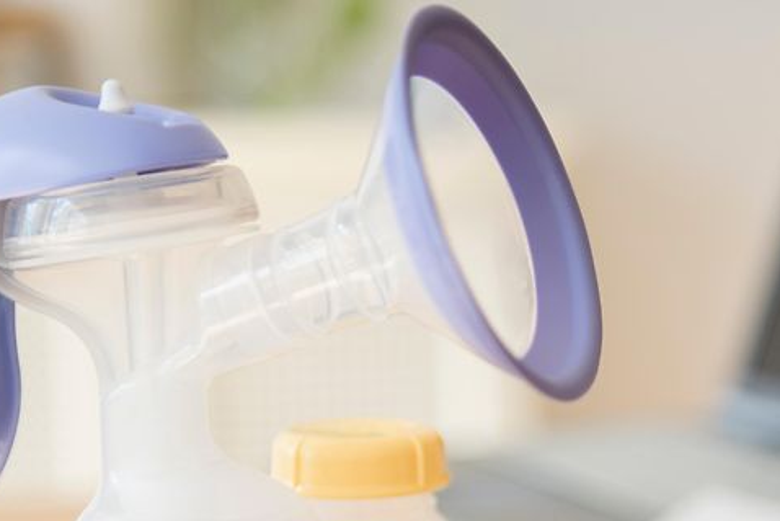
What depth would a depth sensor at the camera report for the yellow bottle cap at pixel (x=359, y=459) in mm? No need to be exact.
663 mm

At what distance from the camera does the spot at (x=482, y=102) appear in mm? No need to be exact.
614 mm

Find the distance between the spot at (x=341, y=237) and the yellow bottle cap at pixel (x=359, y=459). (in mm) No need to be exact.
82 mm

I want to know how far the spot at (x=178, y=258) is from the camera. (in mm) No need to be exact.
615 mm

How far away from the viewer does the spot at (x=341, y=237) sit in mm? No need to be exact.
601 mm

Looking at this photo, what's the depth of the spot at (x=513, y=236) in mm? No need to be exact.
625 mm

